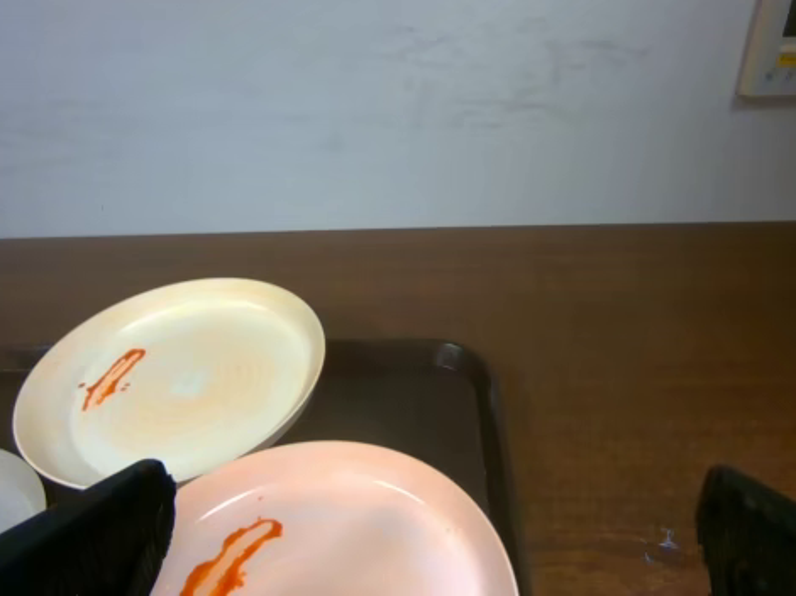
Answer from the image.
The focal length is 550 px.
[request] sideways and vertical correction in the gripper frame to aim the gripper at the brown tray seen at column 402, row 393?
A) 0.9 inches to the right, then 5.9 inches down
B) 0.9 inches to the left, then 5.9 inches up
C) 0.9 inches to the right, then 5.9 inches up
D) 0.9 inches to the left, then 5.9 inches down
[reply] D
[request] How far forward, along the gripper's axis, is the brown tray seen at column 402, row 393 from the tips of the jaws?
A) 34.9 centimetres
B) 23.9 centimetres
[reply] B
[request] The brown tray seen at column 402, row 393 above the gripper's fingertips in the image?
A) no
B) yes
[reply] B
